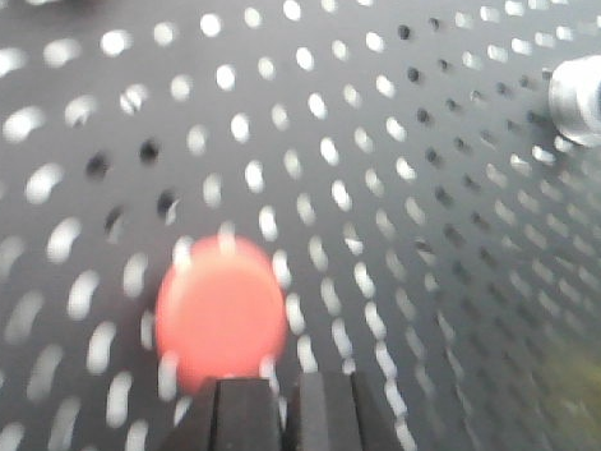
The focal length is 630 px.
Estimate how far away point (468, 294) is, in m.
0.256
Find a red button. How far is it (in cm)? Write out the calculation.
Location: (218, 309)
Endpoints: (156, 327), (280, 293)
Apparent span = √((280 − 156)² + (327 − 293)²) = 129 px
True span ≈ 3.7 cm
Distance from the camera = focal length × true span / apparent span = 630 × 3.7 / 129 = 18.1 cm
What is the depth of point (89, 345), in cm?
17.9
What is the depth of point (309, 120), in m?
0.215
